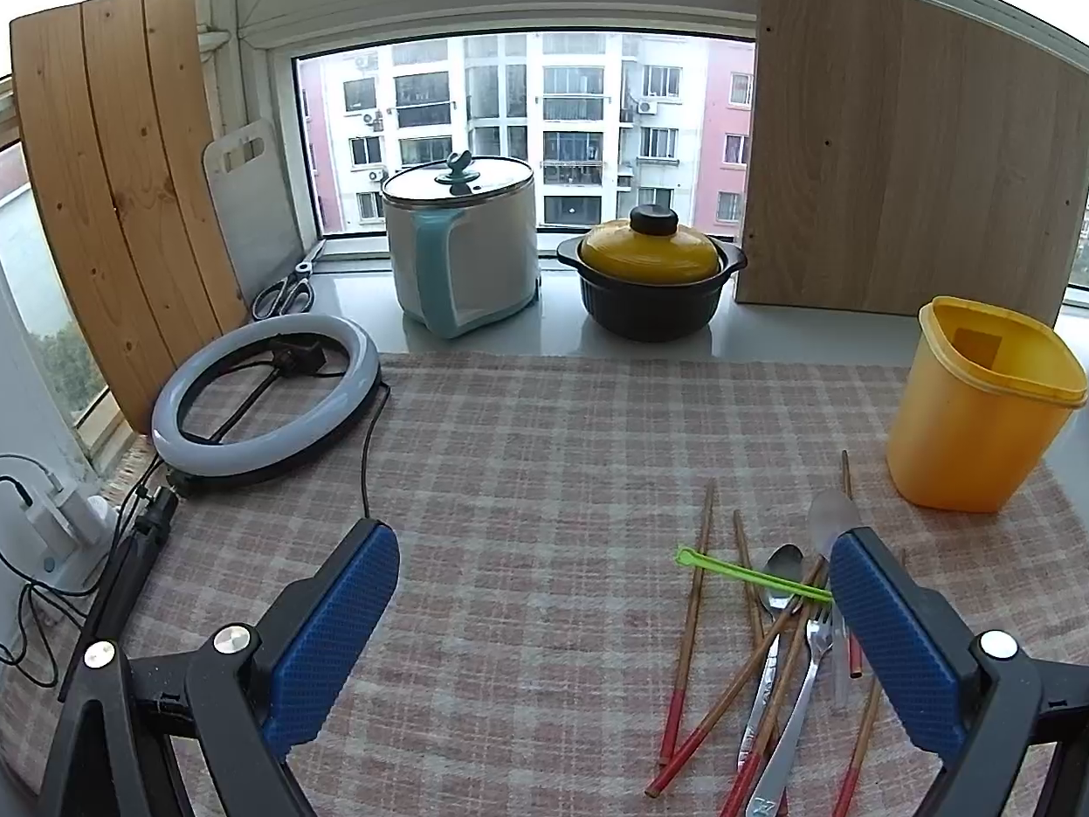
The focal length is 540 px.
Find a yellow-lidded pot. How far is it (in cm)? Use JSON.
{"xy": [651, 271], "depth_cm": 51.8}
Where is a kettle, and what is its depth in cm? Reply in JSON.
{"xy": [466, 245], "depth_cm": 49.9}
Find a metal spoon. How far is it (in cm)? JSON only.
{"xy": [782, 566], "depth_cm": 33.4}
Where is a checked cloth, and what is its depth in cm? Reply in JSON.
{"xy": [518, 524], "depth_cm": 37.1}
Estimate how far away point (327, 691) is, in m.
0.072
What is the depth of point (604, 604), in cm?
32.2
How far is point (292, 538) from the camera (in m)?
0.341
